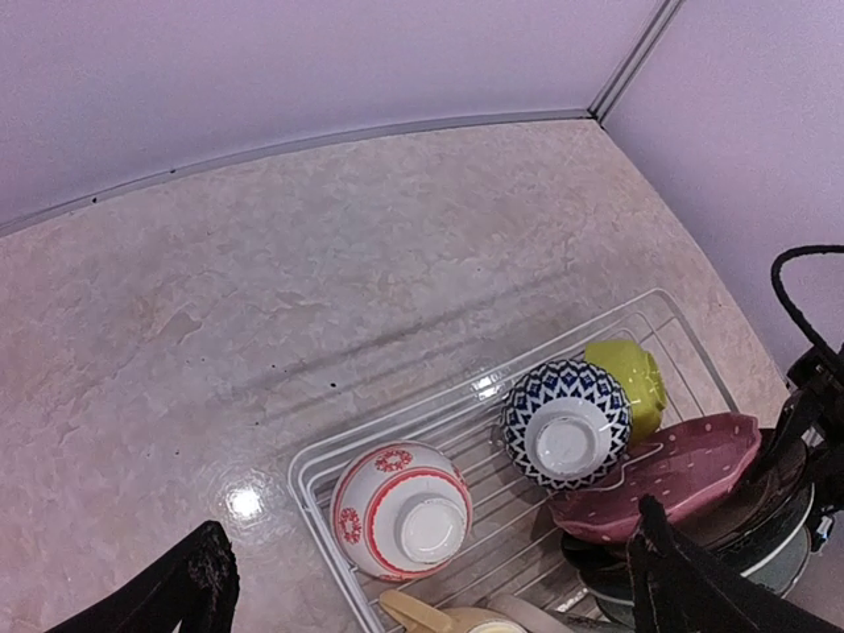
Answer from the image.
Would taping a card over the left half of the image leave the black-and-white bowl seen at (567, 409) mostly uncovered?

Yes.

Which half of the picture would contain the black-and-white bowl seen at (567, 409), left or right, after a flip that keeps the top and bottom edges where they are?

Left.

